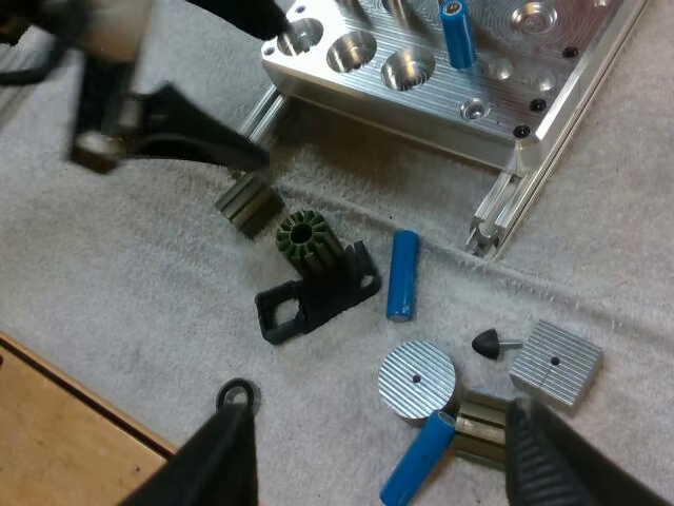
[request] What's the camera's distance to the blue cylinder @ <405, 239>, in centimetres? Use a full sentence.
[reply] Along the camera's viewing axis, the blue cylinder @ <405, 239> is 45.1 cm out.
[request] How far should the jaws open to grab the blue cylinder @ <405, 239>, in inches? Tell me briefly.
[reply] For the blue cylinder @ <405, 239>, the width is 0.7 in.
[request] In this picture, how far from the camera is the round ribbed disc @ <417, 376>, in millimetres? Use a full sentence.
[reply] From the lens, the round ribbed disc @ <417, 376> is about 393 mm away.
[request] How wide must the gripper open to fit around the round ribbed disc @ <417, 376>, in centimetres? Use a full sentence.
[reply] Side to side, the width of the round ribbed disc @ <417, 376> is about 4.7 cm.
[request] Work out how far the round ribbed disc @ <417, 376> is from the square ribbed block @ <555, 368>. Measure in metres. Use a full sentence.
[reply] A straight line from the round ribbed disc @ <417, 376> to the square ribbed block @ <555, 368> would be 0.080 m long.
